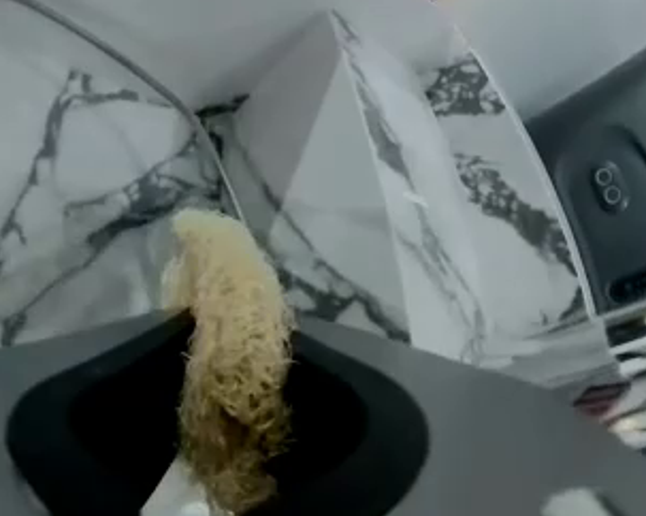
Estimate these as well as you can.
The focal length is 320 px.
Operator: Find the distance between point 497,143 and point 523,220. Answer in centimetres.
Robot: approx. 4.3cm
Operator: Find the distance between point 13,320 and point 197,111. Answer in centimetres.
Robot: approx. 19.1cm
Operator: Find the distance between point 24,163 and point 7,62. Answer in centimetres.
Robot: approx. 7.8cm
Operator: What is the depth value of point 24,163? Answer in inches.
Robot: approx. 4.9in
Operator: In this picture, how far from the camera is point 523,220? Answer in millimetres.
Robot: approx. 155mm
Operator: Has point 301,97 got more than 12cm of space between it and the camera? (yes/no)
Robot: yes
